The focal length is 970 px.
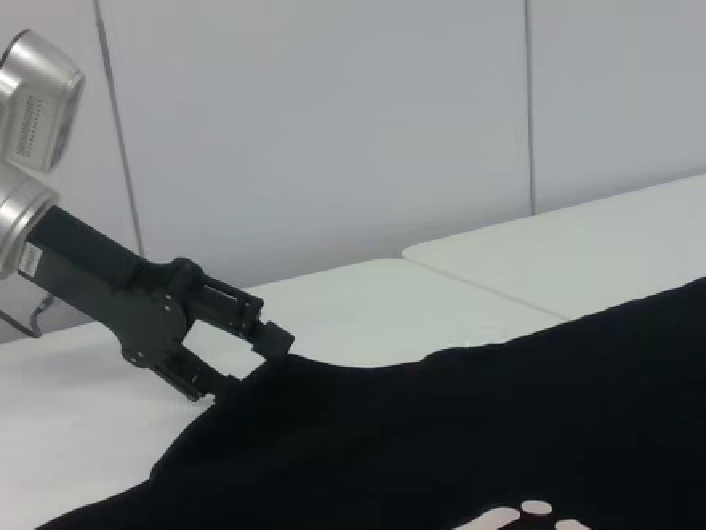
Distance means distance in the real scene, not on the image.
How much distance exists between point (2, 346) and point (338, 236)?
1.031ft

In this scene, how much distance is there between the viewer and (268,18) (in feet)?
2.751

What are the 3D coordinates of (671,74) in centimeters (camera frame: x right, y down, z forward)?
(33.7, -20.1, 102.7)

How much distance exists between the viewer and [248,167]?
33.93 inches

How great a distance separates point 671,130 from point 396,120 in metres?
0.333

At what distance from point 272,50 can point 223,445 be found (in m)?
0.440

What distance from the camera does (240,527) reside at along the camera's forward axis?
429 millimetres

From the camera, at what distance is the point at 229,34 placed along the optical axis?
2.719 feet

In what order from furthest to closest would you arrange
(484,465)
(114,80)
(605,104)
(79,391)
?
(605,104)
(114,80)
(79,391)
(484,465)

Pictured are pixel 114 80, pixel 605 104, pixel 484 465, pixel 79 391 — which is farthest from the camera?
pixel 605 104

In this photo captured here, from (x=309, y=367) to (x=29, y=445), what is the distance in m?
0.168

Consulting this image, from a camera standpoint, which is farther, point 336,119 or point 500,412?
point 336,119

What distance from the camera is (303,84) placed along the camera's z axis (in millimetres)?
864

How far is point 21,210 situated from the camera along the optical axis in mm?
553

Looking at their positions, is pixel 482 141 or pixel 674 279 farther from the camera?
pixel 482 141

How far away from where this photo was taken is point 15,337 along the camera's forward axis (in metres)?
0.807

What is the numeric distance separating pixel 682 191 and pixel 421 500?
0.680 m

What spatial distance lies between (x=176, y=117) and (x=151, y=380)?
0.270 m

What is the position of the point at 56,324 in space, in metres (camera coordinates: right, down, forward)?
(-0.246, 0.050, 0.819)

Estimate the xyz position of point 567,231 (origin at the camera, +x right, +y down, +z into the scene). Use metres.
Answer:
(0.200, -0.031, 0.901)

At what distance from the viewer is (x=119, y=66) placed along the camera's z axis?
80.1 cm

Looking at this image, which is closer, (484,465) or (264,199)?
(484,465)

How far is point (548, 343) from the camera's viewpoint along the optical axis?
61.4 cm
